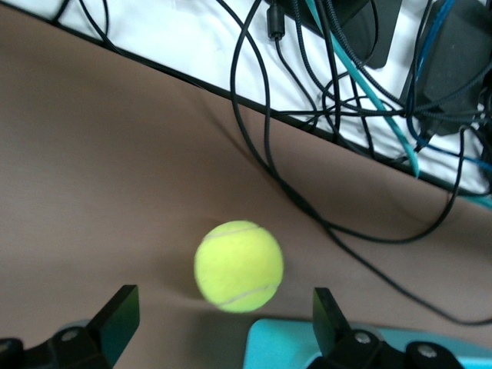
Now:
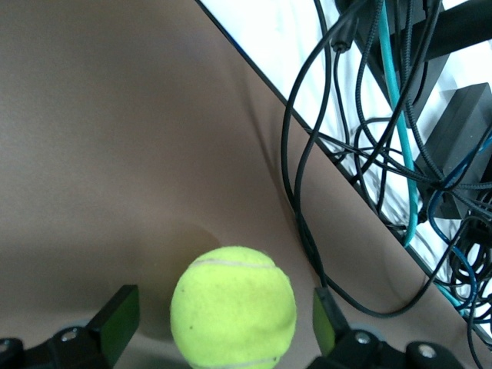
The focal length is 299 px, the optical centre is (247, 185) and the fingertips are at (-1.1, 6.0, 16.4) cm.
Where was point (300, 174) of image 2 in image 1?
[267, 148]
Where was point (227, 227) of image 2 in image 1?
[227, 210]
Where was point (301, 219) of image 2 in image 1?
[285, 185]
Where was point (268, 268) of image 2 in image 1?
[246, 230]
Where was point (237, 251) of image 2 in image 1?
[225, 225]
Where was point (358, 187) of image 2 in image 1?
[341, 140]
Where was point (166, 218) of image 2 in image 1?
[174, 218]
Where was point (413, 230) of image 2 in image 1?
[414, 157]
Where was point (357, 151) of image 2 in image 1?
[325, 112]
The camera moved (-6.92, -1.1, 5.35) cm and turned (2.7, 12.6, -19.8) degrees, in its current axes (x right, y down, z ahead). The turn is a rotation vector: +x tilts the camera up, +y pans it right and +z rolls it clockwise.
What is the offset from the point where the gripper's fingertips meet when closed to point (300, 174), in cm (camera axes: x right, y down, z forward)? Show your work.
In image 1: (267, 148)
Lens distortion: small
Without the rotation = (267, 148) rotated by (-2.7, -12.6, 19.8) degrees = (211, 160)
Parallax in x = 211 - 300 = -89 px
Pixels from centre = 211 - 247 = -36 px
Depth = (focal length * move right - pixels from centre * move ahead) / parallax = (299 * (-6.92) - (-36) * 5.35) / (-89) = (-2069.08 - (-192.6)) / (-89) = -1876.48 / (-89) = 21.1 cm
Right of the camera = (x - centre x) * depth / focal length = (300 - 247) * 21.1 / 299 = 3.7 cm
Down from the camera = (y - centre y) * depth / focal length = (174 - 185) * 21.1 / 299 = -0.8 cm
From the fingertips = (right, down, depth) - fingertips = (3.7, -0.8, 21.1) - (-1.1, 6.0, 16.4) = (4.8, -6.8, 4.7) cm
Would closing now pinch that exact spot? no
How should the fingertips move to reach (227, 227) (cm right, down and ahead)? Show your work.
In image 1: (227, 210)
Lens distortion: small
Without the rotation = (227, 210) rotated by (-2.7, -12.6, 19.8) degrees = (150, 205)
Parallax in x = 150 - 227 = -77 px
Pixels from centre = 150 - 247 = -97 px
Depth = (focal length * move right - pixels from centre * move ahead) / parallax = (299 * (-6.92) - (-97) * 5.35) / (-77) = (-2069.08 - (-518.95)) / (-77) = -1550.13 / (-77) = 20.1 cm
Right of the camera = (x - centre x) * depth / focal length = (227 - 247) * 20.1 / 299 = -1.3 cm
Down from the camera = (y - centre y) * depth / focal length = (227 - 185) * 20.1 / 299 = 2.8 cm
From the fingertips = (right, down, depth) - fingertips = (-1.3, 2.8, 20.1) - (-1.1, 6.0, 16.4) = (-0.2, -3.2, 3.7) cm
Would closing now pinch that exact spot? no
